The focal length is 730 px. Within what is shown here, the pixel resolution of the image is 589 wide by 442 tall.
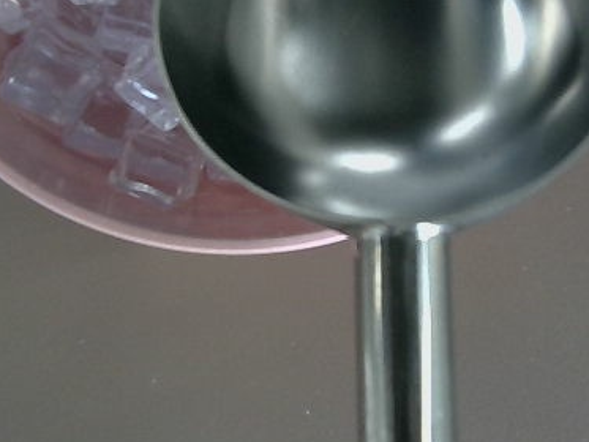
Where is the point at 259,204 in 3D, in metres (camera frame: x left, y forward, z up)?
(0.010, 0.210, 0.005)

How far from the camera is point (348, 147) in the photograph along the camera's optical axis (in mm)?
131

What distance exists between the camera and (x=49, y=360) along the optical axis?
0.275m

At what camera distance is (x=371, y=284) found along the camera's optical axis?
0.372 ft

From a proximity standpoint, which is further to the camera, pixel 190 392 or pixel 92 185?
pixel 190 392

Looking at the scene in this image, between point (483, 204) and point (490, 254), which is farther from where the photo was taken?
point (490, 254)

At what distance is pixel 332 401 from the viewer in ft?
0.892

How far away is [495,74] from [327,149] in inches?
1.35

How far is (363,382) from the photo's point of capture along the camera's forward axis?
0.369 feet

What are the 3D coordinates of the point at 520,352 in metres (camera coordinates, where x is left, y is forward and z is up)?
(-0.085, 0.272, -0.049)

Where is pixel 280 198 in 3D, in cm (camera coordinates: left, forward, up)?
(0.2, 12.7, 0.4)

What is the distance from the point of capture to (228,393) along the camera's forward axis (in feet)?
0.895

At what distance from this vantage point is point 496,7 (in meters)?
0.134

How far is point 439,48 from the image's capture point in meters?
0.133

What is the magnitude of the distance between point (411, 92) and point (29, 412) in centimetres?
20.4

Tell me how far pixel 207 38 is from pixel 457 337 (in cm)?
17.4

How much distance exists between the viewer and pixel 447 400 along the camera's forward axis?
110 mm

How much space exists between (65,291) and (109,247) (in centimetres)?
2.2

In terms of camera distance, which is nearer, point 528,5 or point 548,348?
point 528,5

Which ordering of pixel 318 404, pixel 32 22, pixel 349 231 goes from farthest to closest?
1. pixel 318 404
2. pixel 32 22
3. pixel 349 231

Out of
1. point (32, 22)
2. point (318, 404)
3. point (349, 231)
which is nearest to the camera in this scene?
point (349, 231)

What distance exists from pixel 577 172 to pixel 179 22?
0.193 m

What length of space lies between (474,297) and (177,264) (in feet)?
0.367
